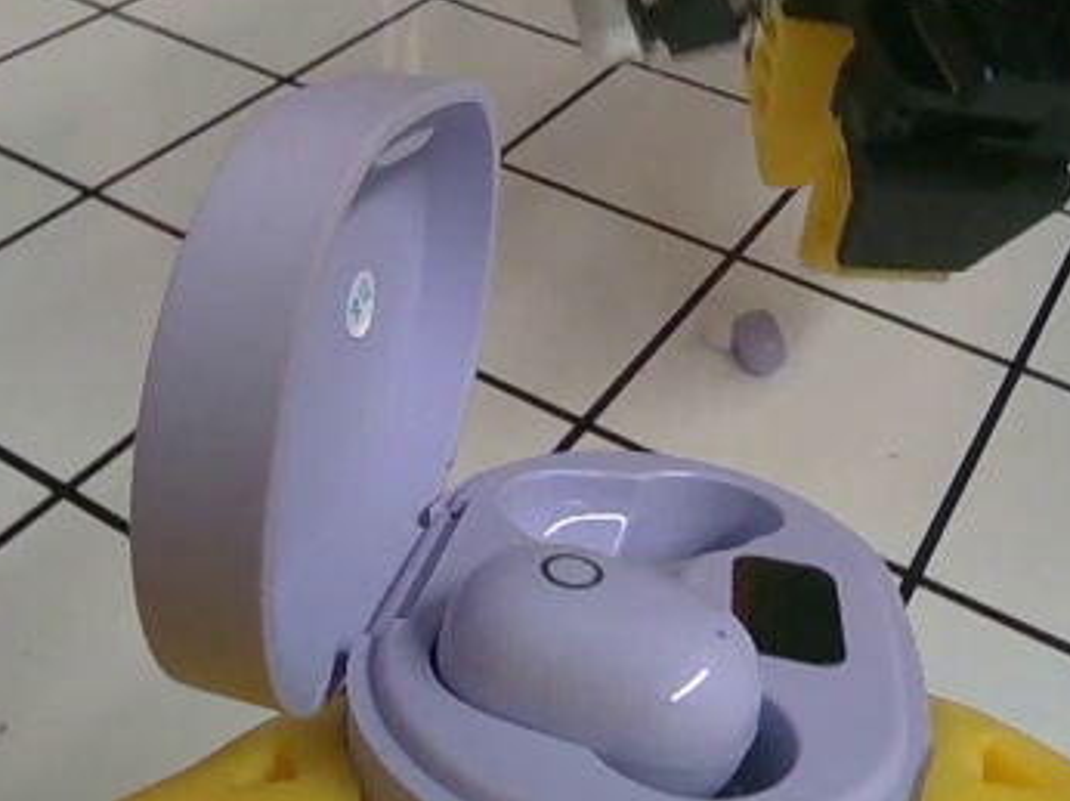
Looking through the camera, the seated lavender earbud seen at (582, 644) is about 7.6 centimeters away.
The maximum extent of the seated lavender earbud seen at (582, 644) is roughly 2.1 centimeters.
